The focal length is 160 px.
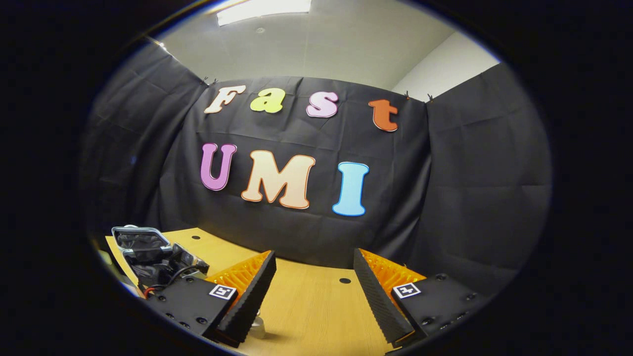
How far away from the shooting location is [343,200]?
0.80 metres

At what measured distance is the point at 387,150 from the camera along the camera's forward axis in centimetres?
84.8

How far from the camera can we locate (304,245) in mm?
779

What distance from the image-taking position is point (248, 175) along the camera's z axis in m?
0.81

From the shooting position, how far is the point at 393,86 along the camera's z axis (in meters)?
1.99

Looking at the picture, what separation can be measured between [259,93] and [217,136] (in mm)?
458

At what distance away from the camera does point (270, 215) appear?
0.80m

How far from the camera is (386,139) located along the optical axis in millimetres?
860

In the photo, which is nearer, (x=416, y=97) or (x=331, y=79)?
(x=331, y=79)

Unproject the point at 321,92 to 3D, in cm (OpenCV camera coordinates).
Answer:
(3.3, -69.8, 91.1)

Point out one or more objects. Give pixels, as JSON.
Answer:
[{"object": "open suitcase", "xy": [135, 237]}]

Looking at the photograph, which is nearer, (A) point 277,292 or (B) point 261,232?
(A) point 277,292

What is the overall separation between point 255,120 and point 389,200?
0.96 m

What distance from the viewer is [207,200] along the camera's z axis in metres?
0.80

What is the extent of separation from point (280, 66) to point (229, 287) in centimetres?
288.3

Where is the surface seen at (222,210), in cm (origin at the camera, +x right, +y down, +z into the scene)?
(-55.6, 18.7, 79.2)

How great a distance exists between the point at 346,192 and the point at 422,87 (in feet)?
5.82

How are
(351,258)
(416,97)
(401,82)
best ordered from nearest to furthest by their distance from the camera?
1. (351,258)
2. (416,97)
3. (401,82)
